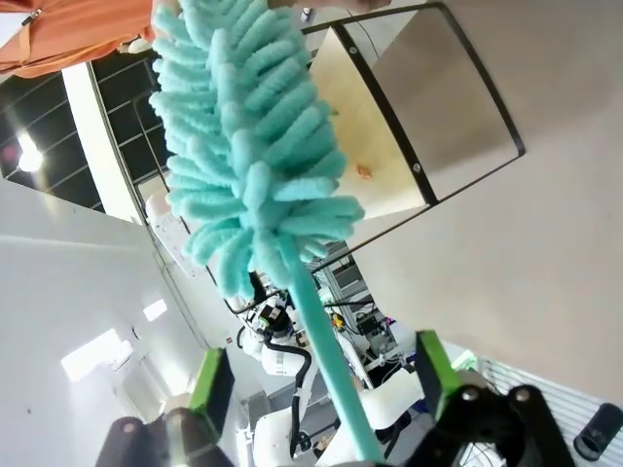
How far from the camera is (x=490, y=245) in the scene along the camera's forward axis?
0.481 metres

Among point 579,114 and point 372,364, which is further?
point 372,364

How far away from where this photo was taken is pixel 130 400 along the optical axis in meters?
2.365

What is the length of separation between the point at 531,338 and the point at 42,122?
20.695 ft

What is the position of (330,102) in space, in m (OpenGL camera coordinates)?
(0.021, 0.156, -0.378)

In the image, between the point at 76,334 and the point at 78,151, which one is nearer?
the point at 76,334

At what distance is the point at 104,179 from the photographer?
4.726 metres

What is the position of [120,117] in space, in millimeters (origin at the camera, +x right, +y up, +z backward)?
(-2978, 1909, -4661)

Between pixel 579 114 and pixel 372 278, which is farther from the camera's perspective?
pixel 372 278

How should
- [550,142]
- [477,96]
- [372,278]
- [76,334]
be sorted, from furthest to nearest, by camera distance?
[76,334] → [372,278] → [477,96] → [550,142]

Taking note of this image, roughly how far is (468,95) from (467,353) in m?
0.797

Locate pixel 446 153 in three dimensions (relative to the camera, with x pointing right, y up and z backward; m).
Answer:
(0.197, 0.127, -0.479)

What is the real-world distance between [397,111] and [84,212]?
12.074 feet

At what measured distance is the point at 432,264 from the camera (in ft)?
2.197

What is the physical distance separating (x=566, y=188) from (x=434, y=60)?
0.760ft

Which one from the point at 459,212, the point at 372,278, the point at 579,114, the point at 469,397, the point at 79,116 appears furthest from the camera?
the point at 79,116

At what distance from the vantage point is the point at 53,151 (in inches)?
171.90

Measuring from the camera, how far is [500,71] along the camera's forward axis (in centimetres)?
31.7

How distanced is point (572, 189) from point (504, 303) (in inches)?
10.07

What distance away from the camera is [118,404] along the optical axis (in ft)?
7.116

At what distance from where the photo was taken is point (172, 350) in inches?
152.74

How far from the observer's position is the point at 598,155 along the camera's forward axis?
252 mm

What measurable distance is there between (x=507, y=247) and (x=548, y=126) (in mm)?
199
